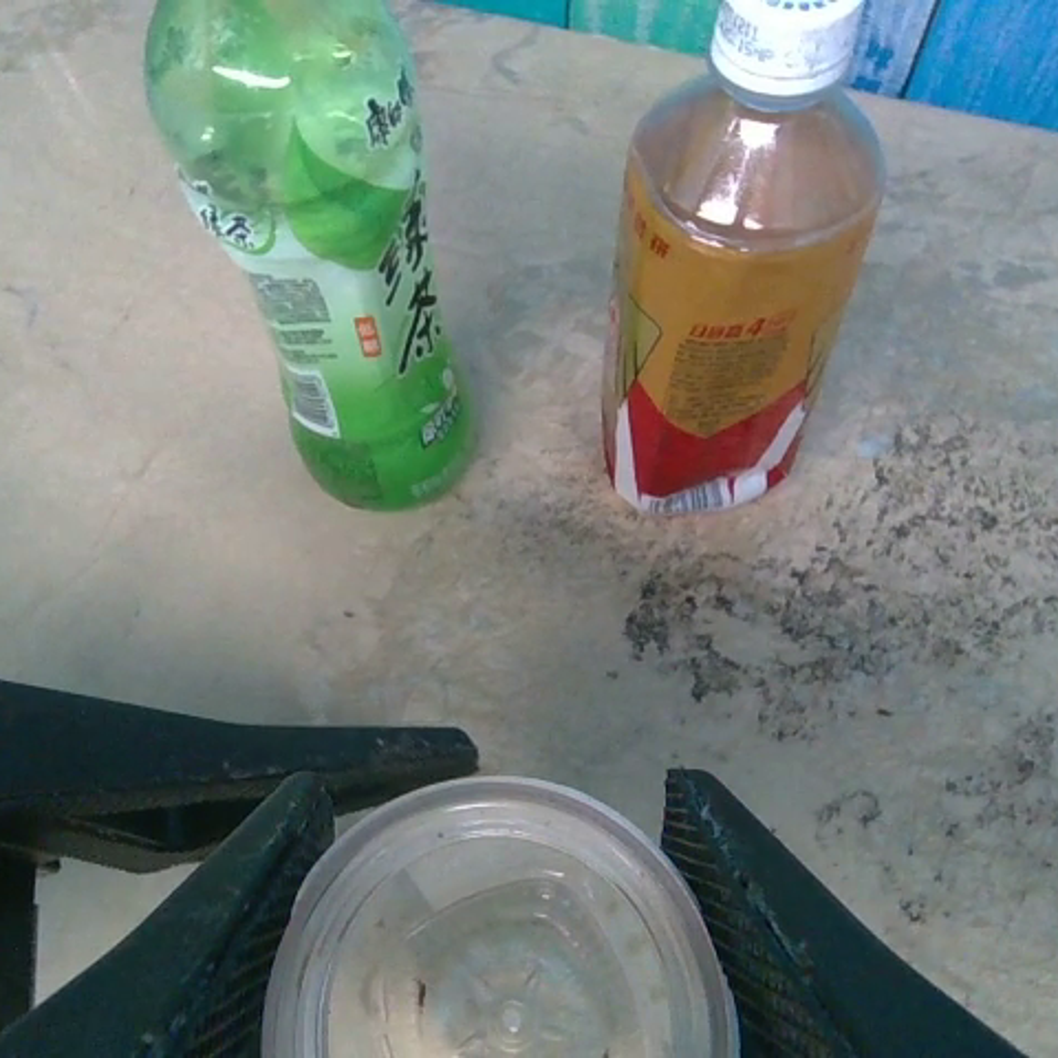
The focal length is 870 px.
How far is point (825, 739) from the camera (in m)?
0.28
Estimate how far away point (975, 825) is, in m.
0.27
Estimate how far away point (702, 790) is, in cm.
8.5
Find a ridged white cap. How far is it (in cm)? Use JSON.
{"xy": [785, 34], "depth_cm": 17.8}
